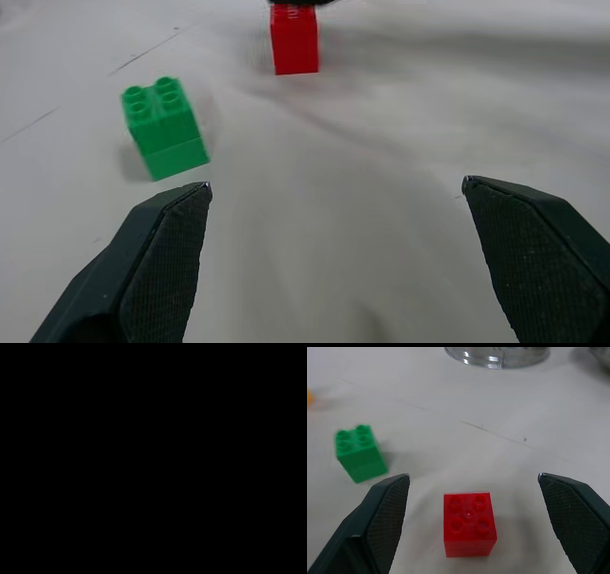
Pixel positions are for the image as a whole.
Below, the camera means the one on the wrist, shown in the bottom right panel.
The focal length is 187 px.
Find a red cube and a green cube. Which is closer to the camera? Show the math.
Red cube: pixel (469, 523), depth: about 11.1 cm
Green cube: pixel (359, 453), depth: about 15.3 cm
Comparison: 11.1 < 15.3
Closer to the camera: red cube
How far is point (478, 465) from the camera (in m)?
0.184
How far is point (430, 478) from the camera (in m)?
0.173
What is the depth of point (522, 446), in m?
0.203
